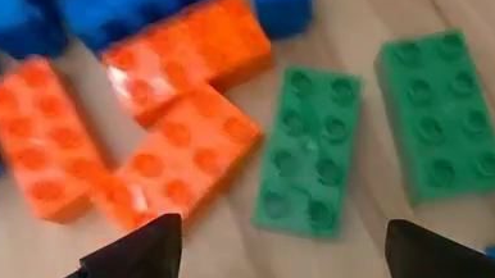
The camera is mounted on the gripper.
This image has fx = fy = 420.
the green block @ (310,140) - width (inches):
1.2
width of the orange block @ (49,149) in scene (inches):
1.3
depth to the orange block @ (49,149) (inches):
6.5
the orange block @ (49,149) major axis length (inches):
2.7
